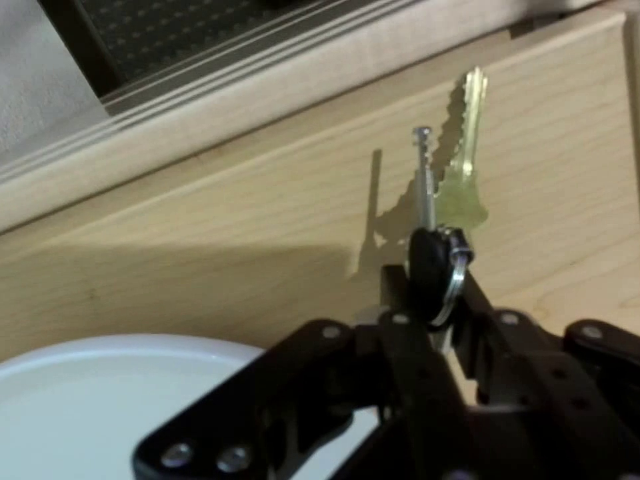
- sensor-to-point at (67, 337) distance (m): 0.21
- true distance the keys located at (457, 202) to the desk located at (554, 187) (m): 0.03
- front-most of the point at (358, 89), the point at (422, 171): point at (422, 171)
- d(the point at (358, 89), the point at (399, 347)) (m): 0.11
- farther object (the point at (399, 347) | the keys located at (457, 202)): keys located at (457, 202)
- the point at (444, 409) distance from viewpoint (m): 0.09
- distance from camera to the desk located at (554, 187) (m): 0.16
- the point at (81, 215) range from camera (m): 0.19
